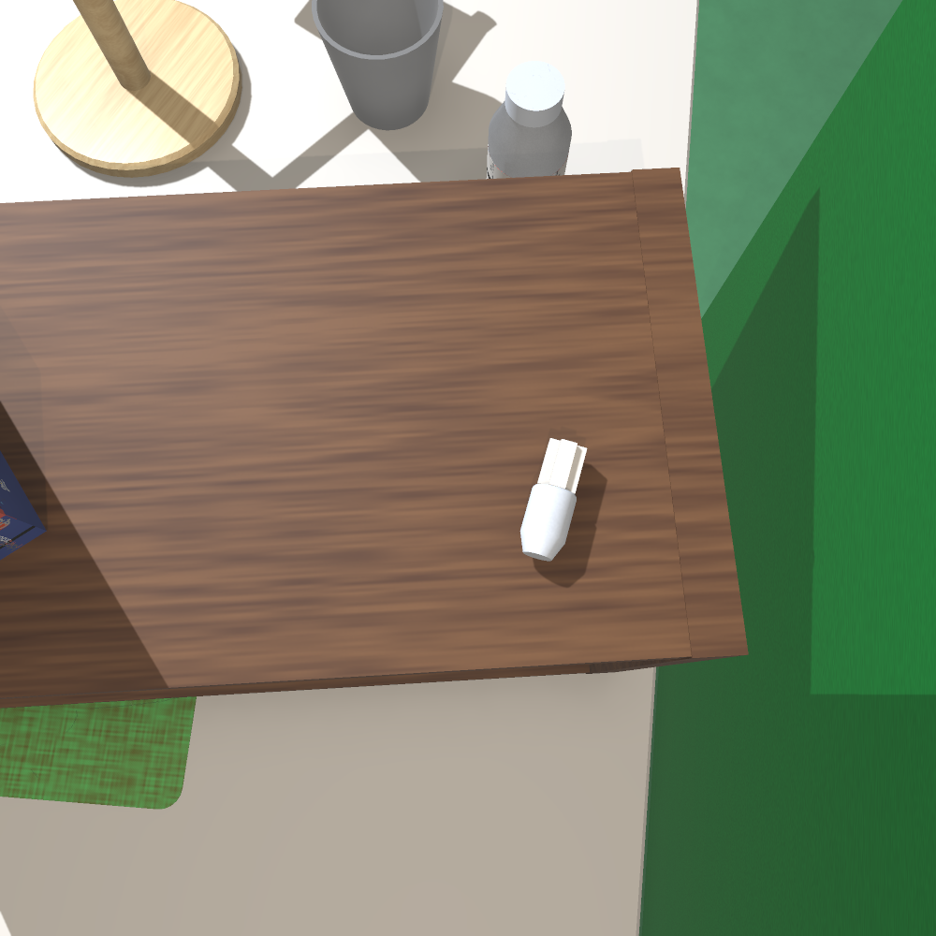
[request] Determine whether the cup @ 386,78 is positioned at a distance of less than 990 millimeters from the camera.
(1) No
(2) Yes
[reply] (2) Yes
[request] Does the spot at pixel 613,280 lie beyond 500 millimeters of the camera?
(1) No
(2) Yes
[reply] (1) No
[request] Estimate the distance between the camera and the plug @ 552,500.
(1) 425 millimeters
(2) 732 millimeters
(3) 247 millimeters
(4) 143 millimeters
[reply] (3) 247 millimeters
[request] Give the depth of the spot at pixel 694,442 relative to the camera.
(1) 264 millimeters
(2) 169 millimeters
[reply] (1) 264 millimeters
[request] Camera-to-spot at pixel 757,136 range?
(1) 1491 millimeters
(2) 343 millimeters
(3) 716 millimeters
(4) 3108 millimeters
[reply] (1) 1491 millimeters
[request] Using depth, how far is the cup @ 386,78 from the plug @ 552,500?
(1) 356 millimeters
(2) 185 millimeters
[reply] (1) 356 millimeters
[request] I'd like to know which is nearer the camera: the spot at pixel 181,163 or the spot at pixel 855,245.
(1) the spot at pixel 855,245
(2) the spot at pixel 181,163
[reply] (2) the spot at pixel 181,163
[request] Find the distance between the spot at pixel 714,8 and the camera.
(1) 2190 millimeters
(2) 3070 millimeters
(3) 1562 millimeters
(4) 1114 millimeters
[reply] (3) 1562 millimeters
